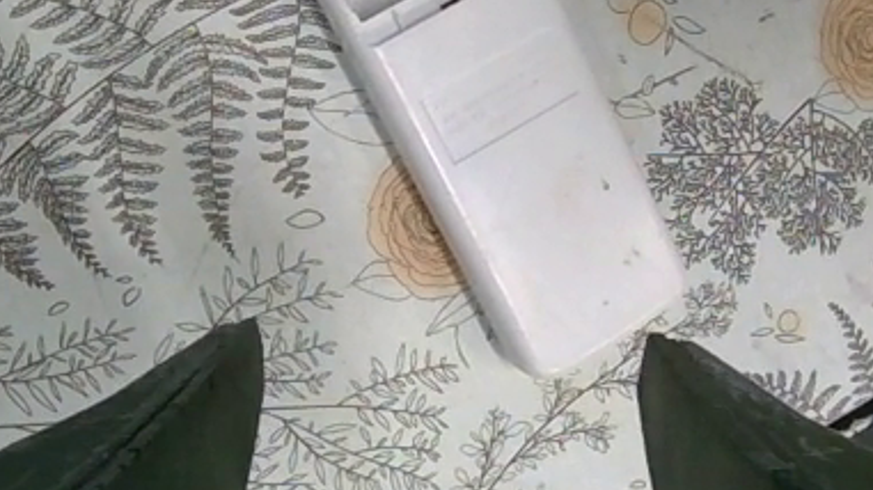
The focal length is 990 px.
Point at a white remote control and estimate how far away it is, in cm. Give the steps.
Pixel: (489, 101)
Endpoints: (400, 157), (590, 66)
Size in the image = sqrt((590 - 400)^2 + (157 - 66)^2) = 211 px
True size: about 5.4 cm
Distance from the camera = focal length * true size / size in the image = 990 * 5.4 / 211 = 25.3 cm
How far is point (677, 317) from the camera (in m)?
0.288
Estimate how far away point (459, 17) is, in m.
0.238
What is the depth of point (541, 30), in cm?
24.6
